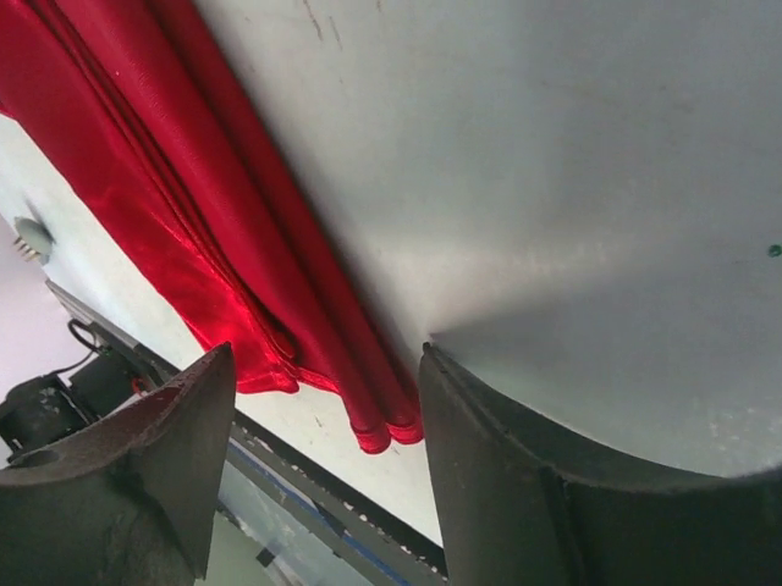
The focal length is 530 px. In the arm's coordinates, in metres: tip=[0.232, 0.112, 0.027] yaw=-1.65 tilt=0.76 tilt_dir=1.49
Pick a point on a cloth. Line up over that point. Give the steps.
Cloth: at (236, 235)
Going straight down, the gripper lands at: (356, 326)
Gap right in the image ~ -0.035 m
Gap up in the image ~ 0.022 m
Image right, in the arm's axes = (cos(yaw), sin(yaw)) = (cos(-1.65), sin(-1.65)) = (-0.079, -0.997)
Image up, in the arm's axes = (-sin(yaw), cos(yaw)) = (0.997, -0.079)
Move = gap right * image right + gap up * image up = -0.035 * (-0.079, -0.997) + 0.022 * (0.997, -0.079) = (0.025, 0.033) m
New position = tip + move = (0.232, 0.112) + (0.025, 0.033) = (0.257, 0.145) m
Distance to move = sqrt(0.025**2 + 0.033**2) = 0.041 m
Already lined up (within 0.02 m)? 0.041 >= 0.02, so no
